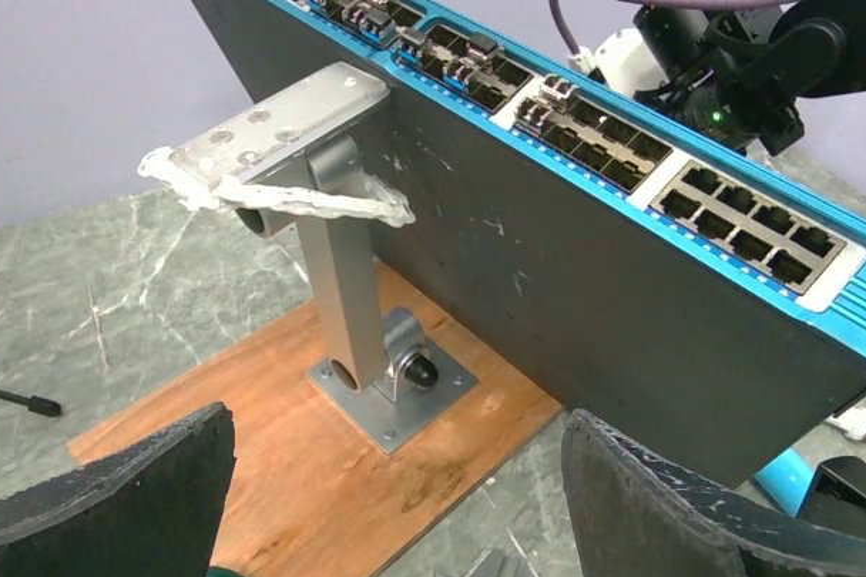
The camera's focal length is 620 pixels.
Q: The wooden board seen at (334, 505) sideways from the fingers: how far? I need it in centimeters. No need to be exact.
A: 6 centimeters to the left.
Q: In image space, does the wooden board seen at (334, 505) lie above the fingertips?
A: No.
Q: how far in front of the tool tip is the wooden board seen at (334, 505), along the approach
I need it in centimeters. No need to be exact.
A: Around 10 centimeters.
